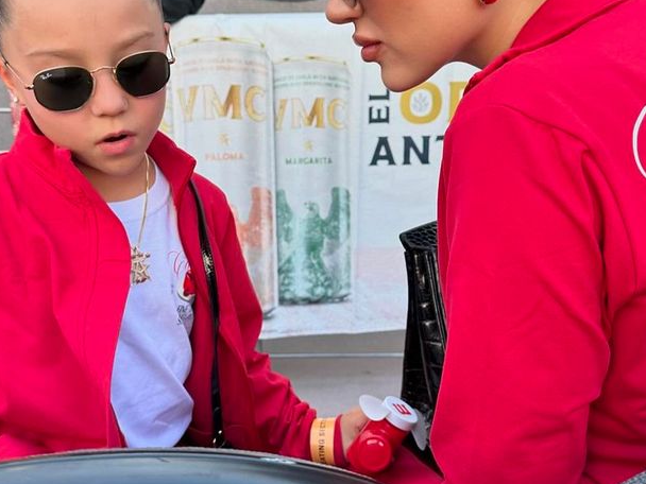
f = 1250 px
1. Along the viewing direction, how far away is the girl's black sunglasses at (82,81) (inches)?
It's about 38.4in away.
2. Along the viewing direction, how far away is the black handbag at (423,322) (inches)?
It's about 41.9in away.
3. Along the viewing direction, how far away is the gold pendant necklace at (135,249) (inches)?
It's about 41.2in away.
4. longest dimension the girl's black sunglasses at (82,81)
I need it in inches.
Somewhere around 4.5in.
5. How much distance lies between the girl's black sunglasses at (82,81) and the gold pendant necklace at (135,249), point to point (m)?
Roughly 0.156m in a straight line.
